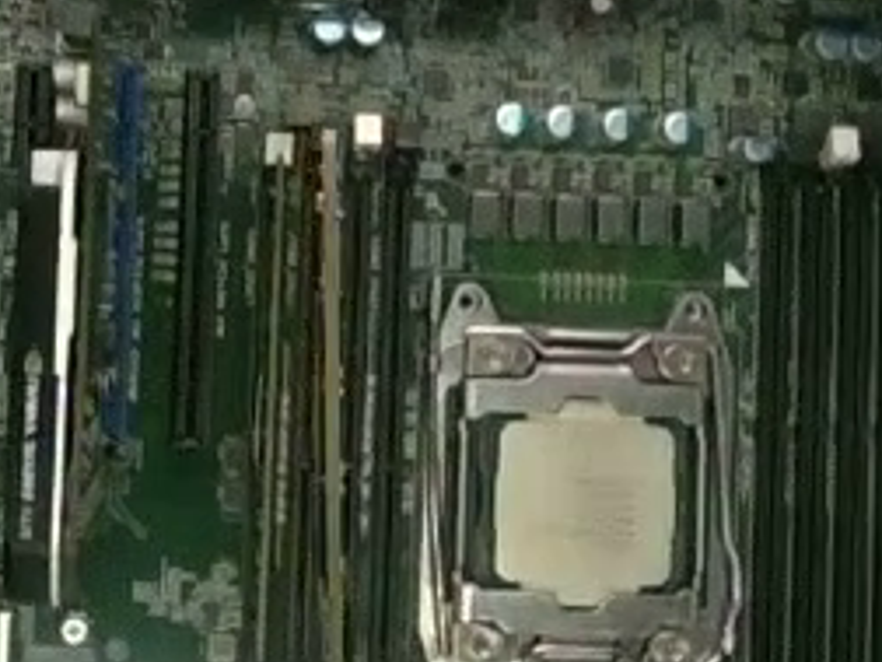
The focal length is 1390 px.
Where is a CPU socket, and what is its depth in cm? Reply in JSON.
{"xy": [579, 537], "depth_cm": 33.2}
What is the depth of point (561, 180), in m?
0.343
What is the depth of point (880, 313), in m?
0.343
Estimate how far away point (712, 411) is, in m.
0.339
